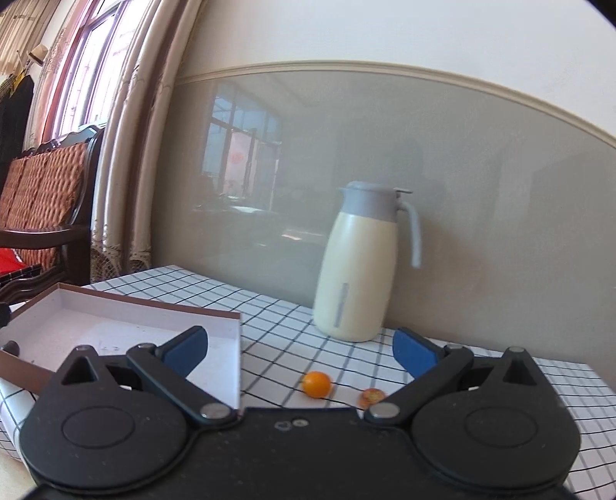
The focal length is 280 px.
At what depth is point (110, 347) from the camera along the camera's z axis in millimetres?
319

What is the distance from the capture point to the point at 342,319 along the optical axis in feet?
1.581

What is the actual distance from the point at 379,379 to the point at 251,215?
0.470m

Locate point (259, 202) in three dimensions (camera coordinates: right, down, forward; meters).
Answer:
(-0.101, -0.139, 0.667)

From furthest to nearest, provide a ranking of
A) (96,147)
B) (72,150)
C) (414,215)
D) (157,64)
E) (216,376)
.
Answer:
(72,150) > (96,147) > (157,64) > (414,215) > (216,376)

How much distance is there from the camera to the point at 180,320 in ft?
1.353

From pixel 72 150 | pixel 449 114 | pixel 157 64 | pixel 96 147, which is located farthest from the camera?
pixel 72 150

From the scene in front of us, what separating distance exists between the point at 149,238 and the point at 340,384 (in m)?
0.668

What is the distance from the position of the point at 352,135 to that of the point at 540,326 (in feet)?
2.016

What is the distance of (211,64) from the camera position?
0.673 meters

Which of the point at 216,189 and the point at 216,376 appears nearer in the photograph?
the point at 216,376

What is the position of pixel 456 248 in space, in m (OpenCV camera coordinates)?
(0.318, -0.026, 0.531)

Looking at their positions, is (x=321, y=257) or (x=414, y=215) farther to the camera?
(x=321, y=257)

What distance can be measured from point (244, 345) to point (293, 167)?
1.325ft

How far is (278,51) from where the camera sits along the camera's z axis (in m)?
0.605

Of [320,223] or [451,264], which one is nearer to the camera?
[451,264]

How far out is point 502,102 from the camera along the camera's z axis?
445 millimetres

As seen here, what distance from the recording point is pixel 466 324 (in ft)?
1.763

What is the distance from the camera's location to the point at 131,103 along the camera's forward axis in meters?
0.596

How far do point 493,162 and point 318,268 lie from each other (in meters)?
0.456

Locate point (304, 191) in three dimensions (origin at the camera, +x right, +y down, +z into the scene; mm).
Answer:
(6, -154, 627)

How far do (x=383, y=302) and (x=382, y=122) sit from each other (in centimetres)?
37.6

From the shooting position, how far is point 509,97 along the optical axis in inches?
17.10
